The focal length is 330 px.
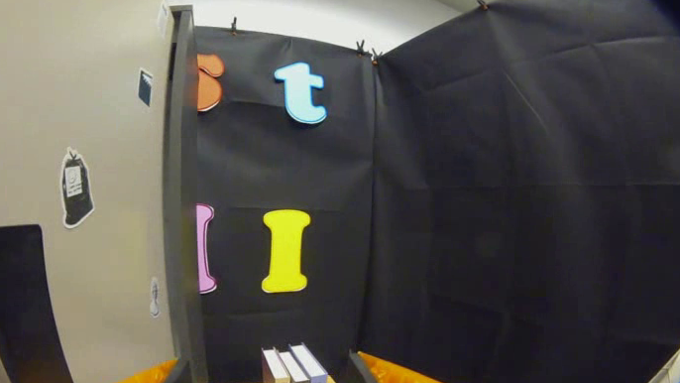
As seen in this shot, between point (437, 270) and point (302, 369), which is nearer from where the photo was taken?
point (302, 369)

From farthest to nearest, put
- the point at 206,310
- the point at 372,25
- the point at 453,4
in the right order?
1. the point at 453,4
2. the point at 372,25
3. the point at 206,310

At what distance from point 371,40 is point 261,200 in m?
0.965

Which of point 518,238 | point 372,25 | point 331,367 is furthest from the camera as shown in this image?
point 372,25

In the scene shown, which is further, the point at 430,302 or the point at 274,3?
the point at 274,3

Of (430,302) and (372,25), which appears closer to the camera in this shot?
(430,302)

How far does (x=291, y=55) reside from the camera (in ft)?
3.588

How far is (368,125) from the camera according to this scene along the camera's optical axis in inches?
47.53

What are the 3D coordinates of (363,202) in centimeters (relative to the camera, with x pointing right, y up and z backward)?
(8.5, -4.5, -116.5)

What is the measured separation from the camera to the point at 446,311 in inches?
33.28

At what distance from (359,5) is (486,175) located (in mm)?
1118

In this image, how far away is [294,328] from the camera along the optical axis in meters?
1.011

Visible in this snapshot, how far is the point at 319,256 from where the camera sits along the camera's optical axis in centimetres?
107.0

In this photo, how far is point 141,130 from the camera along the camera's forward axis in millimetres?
284

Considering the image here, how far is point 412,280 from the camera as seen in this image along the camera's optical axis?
98.5 cm

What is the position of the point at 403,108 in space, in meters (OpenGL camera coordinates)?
(0.237, 0.329, -1.098)

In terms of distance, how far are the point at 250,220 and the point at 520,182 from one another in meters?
0.787

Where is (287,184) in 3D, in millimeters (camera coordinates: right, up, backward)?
(-167, 28, -1036)

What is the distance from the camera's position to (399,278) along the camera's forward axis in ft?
3.393

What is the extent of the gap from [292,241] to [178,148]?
71.5cm

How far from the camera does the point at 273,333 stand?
97.4 centimetres

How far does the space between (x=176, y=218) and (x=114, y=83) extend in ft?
0.683

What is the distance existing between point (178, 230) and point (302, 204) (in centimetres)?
70.2
